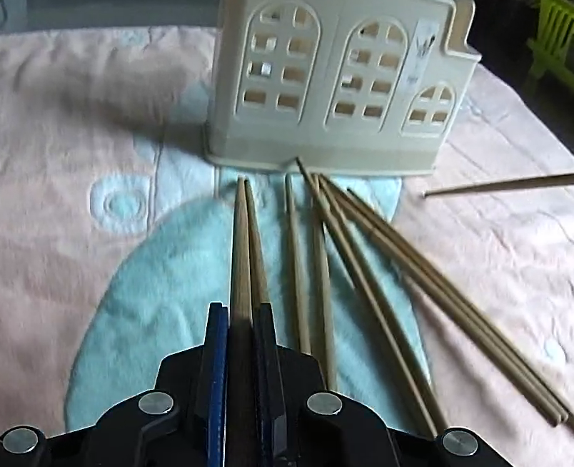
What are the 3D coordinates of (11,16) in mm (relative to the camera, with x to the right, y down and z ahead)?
(-369, -293, 459)

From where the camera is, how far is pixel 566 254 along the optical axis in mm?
326

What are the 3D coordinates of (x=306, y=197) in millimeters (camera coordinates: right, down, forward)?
(13, -25, 300)

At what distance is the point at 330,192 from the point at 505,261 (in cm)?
14.3

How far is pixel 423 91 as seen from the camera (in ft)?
0.95

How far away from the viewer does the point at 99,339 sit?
0.19 meters

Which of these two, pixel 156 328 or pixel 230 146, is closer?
pixel 156 328

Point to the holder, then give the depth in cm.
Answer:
[339, 65], 26.1 cm

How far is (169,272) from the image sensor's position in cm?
23.2

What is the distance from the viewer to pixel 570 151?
0.52 meters

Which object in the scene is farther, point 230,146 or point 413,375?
point 230,146

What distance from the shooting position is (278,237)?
270 mm

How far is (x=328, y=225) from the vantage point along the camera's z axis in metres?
0.28

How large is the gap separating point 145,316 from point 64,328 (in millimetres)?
42

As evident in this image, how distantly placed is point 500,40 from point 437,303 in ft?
3.03

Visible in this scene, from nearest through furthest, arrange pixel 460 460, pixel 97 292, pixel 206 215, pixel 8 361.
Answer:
pixel 460 460 → pixel 8 361 → pixel 97 292 → pixel 206 215

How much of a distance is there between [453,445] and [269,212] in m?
0.22

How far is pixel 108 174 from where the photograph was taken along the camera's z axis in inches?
10.78
